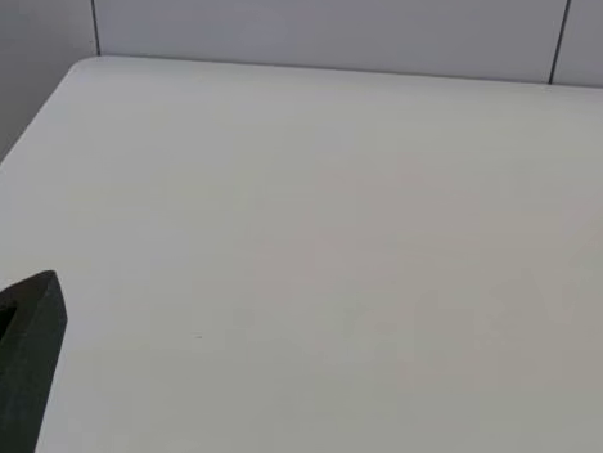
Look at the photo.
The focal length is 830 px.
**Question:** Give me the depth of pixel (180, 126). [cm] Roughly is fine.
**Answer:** around 63 cm

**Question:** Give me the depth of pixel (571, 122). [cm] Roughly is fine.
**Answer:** around 68 cm

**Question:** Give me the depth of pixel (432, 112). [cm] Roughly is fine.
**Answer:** around 68 cm

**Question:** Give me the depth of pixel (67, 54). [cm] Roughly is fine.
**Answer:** around 74 cm

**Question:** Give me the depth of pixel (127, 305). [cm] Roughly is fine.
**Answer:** around 45 cm

